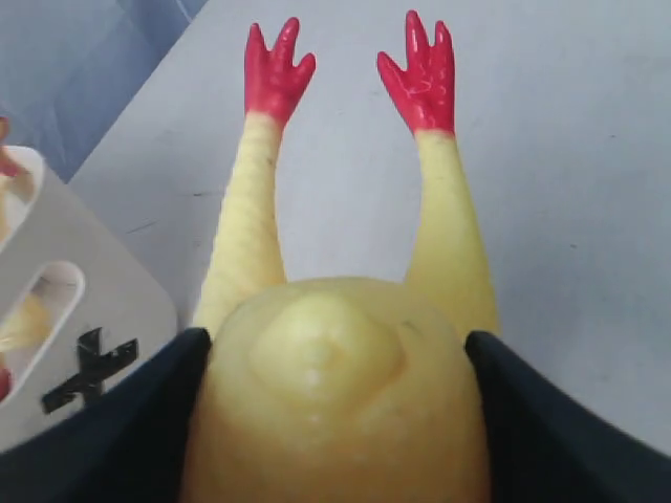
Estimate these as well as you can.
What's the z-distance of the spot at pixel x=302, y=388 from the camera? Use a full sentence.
As far as I can tell, the spot at pixel x=302, y=388 is 0.087 meters from the camera.
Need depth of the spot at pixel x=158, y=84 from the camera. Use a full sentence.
In this image, the depth of the spot at pixel x=158, y=84 is roughly 0.618 meters.
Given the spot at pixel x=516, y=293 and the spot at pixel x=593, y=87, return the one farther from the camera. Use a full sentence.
Checking the spot at pixel x=516, y=293 against the spot at pixel x=593, y=87, the farther from the camera turns out to be the spot at pixel x=593, y=87.
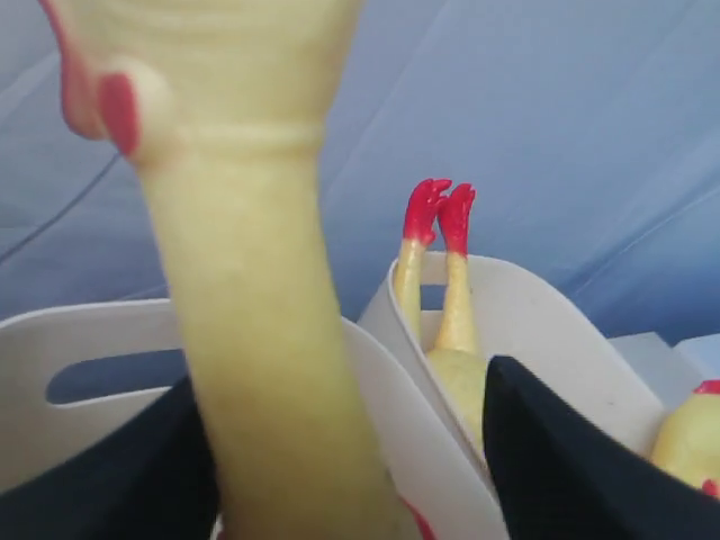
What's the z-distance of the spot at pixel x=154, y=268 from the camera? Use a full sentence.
As far as I can tell, the spot at pixel x=154, y=268 is 0.453 meters from the camera.
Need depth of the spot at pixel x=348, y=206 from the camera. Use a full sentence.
In this image, the depth of the spot at pixel x=348, y=206 is roughly 0.498 meters.
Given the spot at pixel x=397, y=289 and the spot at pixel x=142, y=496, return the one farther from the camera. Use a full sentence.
Checking the spot at pixel x=397, y=289 against the spot at pixel x=142, y=496, the farther from the camera turns out to be the spot at pixel x=397, y=289.
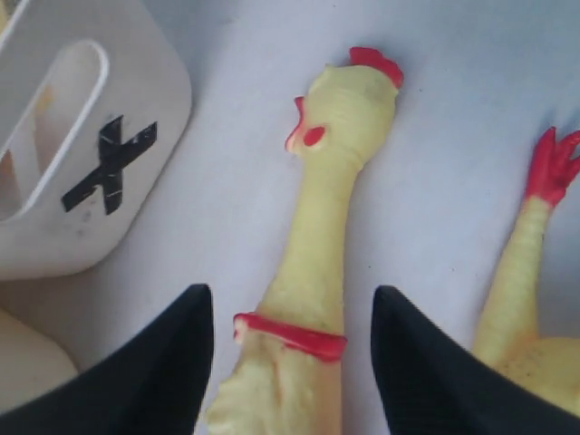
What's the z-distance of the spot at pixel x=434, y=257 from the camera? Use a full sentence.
As far as I can tell, the spot at pixel x=434, y=257 is 0.236 meters from the camera.
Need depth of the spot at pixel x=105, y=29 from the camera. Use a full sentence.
In this image, the depth of the spot at pixel x=105, y=29 is roughly 0.176 meters.
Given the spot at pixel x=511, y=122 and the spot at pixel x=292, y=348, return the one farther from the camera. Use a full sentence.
Checking the spot at pixel x=511, y=122 against the spot at pixel x=292, y=348, the farther from the camera turns out to be the spot at pixel x=511, y=122.
